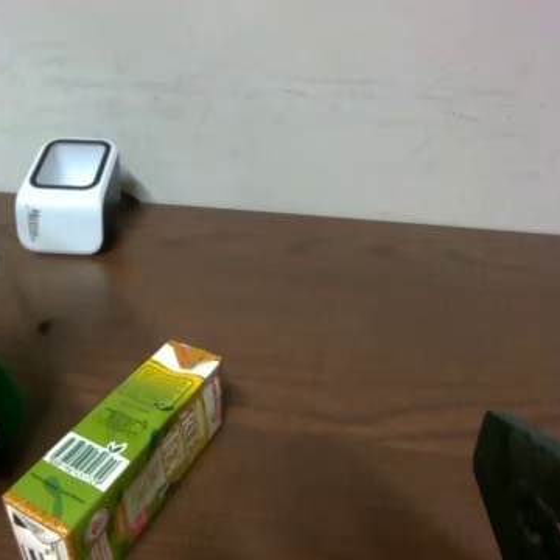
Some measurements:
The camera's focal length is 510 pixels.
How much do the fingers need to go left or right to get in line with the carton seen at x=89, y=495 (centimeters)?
Left by 5 centimeters
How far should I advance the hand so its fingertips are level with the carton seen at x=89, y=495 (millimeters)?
82 millimeters
